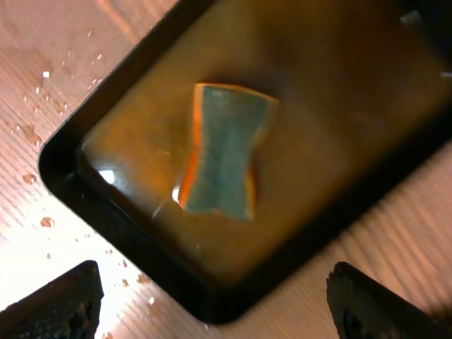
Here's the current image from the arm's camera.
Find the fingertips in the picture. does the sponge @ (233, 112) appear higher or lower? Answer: In the picture, the sponge @ (233, 112) appears higher than the fingertips.
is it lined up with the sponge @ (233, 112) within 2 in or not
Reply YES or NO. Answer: YES
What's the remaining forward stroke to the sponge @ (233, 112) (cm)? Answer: 12.6 cm in the pointing direction.
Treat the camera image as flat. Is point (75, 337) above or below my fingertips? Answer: Point (75, 337) appears below the fingertips in the camera image.
